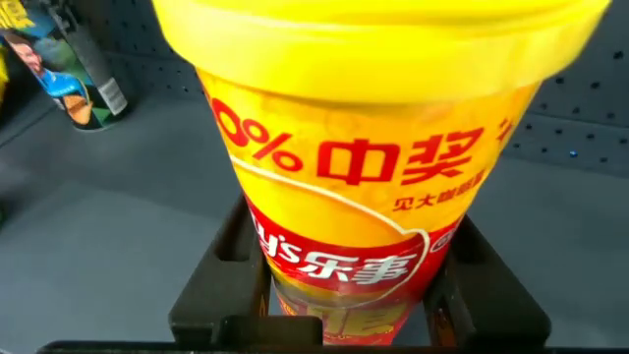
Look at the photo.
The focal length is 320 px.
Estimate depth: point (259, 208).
~6.6 cm.
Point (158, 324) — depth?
~22.0 cm.
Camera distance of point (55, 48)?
~29.3 cm.
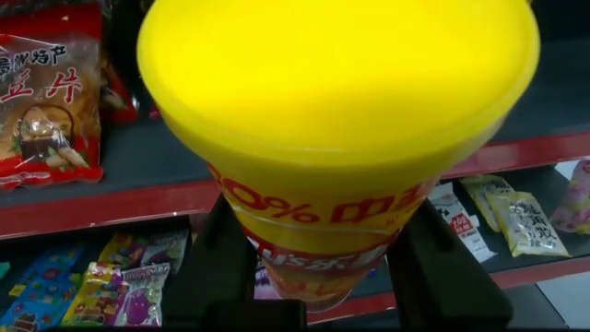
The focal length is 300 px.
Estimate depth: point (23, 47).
~40.1 cm.
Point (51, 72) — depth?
~39.1 cm.
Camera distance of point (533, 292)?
~107.2 cm.
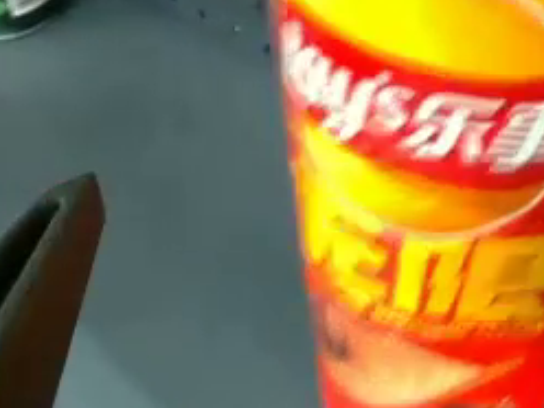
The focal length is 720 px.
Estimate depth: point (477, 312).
~12.5 cm.
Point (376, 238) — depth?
~11.7 cm.
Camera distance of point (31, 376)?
~9.6 cm.
